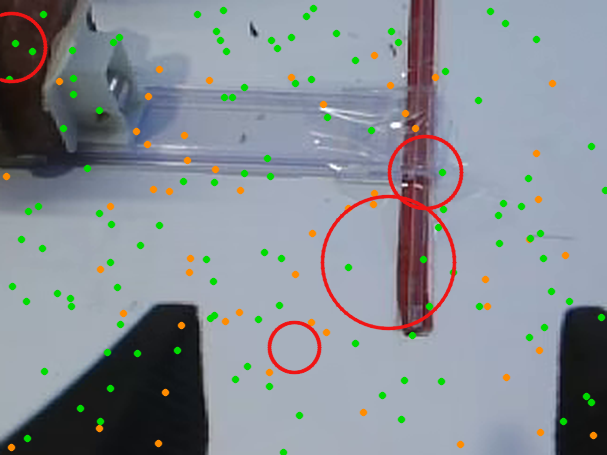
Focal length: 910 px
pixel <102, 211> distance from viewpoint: 333 millimeters
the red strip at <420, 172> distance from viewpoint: 330 millimeters
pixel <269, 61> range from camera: 361 millimeters
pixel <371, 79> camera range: 352 millimeters
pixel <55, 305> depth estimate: 317 millimeters
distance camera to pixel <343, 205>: 326 millimeters
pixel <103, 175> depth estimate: 340 millimeters
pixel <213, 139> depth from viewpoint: 344 millimeters
